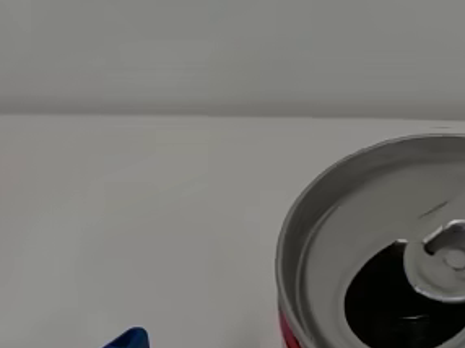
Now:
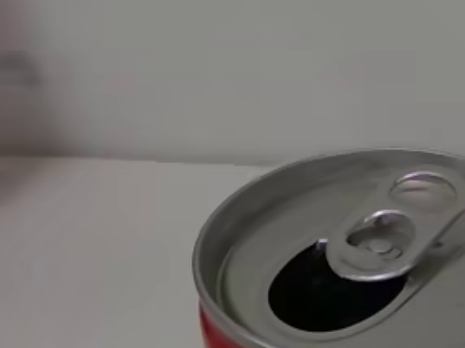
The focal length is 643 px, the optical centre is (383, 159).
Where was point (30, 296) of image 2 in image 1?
out of view
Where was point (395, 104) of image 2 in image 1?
[294, 48]
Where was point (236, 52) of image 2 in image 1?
out of view
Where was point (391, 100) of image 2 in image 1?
[288, 42]
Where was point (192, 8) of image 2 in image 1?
out of view
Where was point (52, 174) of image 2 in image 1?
out of view
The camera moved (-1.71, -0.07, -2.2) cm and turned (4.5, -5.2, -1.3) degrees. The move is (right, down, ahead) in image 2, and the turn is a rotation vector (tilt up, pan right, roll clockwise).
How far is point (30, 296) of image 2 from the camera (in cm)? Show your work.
In image 1: out of view, so can't triangulate
Estimated depth ≈ 24.4 cm
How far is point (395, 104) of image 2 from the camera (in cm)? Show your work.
In image 1: (294, 48)
Lens distortion: small
Without the rotation = (294, 48) rotated by (-4.5, 5.2, 1.3) degrees = (355, 99)
Parallax in x = 355 - 395 = -40 px
Pixels from centre = 355 - 383 = -28 px
Depth = (focal length * move right - pixels from centre * move ahead) / parallax = (643 * (-1.71) - (-28) * (-2.2)) / (-40) = (-1099.53 - 61.6) / (-40) = -1161.13 / (-40) = 29.0 cm
